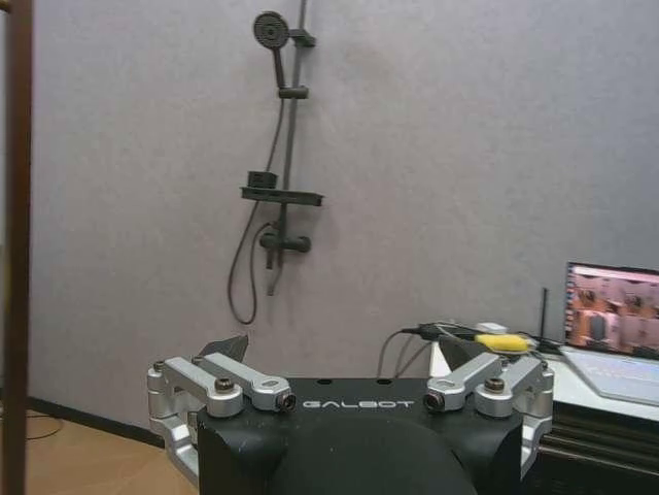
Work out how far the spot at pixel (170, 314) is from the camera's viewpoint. 138.3 cm
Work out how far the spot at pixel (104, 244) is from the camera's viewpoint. 144.7 cm
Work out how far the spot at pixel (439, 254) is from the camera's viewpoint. 111.6 cm
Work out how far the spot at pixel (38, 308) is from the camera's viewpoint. 154.1 cm
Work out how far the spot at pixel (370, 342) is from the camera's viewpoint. 118.7 cm
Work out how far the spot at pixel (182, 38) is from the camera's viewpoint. 129.2 cm
